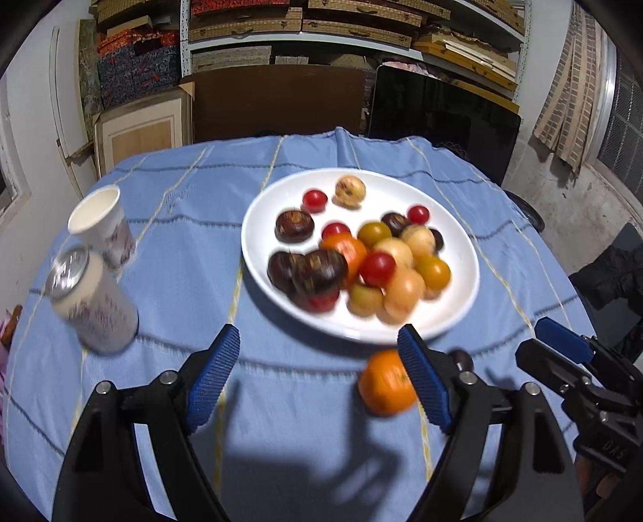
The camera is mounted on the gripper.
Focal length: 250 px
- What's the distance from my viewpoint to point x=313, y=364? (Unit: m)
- Roughly 0.184 m.
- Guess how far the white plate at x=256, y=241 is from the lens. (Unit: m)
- Roughly 0.235 m.
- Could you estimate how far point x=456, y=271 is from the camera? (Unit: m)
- Roughly 0.244 m.
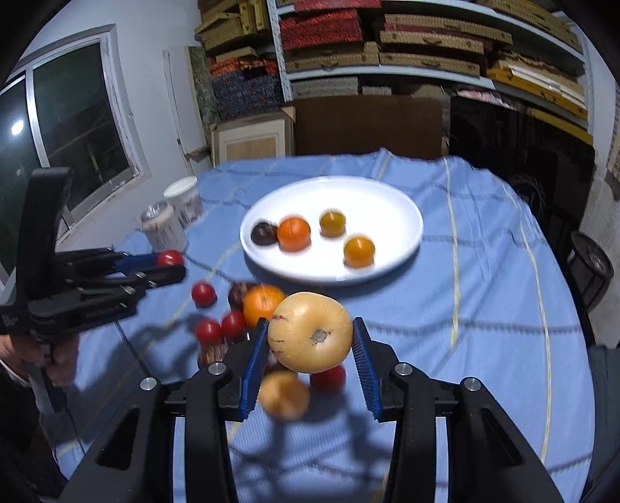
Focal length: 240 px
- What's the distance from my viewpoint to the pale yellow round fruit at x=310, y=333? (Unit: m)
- Roughly 0.100 m.
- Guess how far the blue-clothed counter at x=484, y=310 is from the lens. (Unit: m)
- Roughly 0.211 m.
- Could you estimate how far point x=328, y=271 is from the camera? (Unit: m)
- Roughly 0.284 m.
